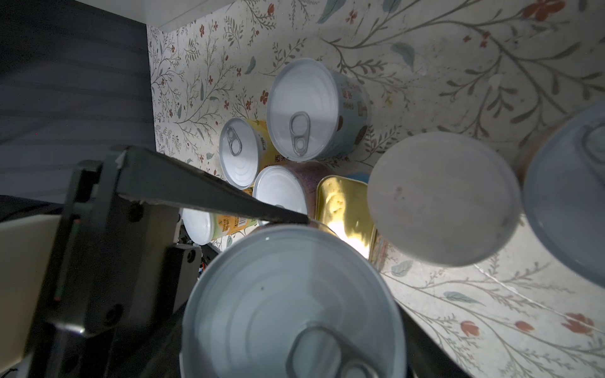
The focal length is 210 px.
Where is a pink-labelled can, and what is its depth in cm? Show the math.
Pixel: (287, 304)
Edge pixels: (188, 301), (393, 301)
Size in the image = 393 − 188 = 205 px
True size ≈ 6.8 cm
Depth = focal length × true size ÷ size in the image = 210 × 6.8 ÷ 205 = 7.0 cm
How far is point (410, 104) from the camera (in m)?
0.172
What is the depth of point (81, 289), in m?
0.081
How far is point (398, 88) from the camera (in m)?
0.177
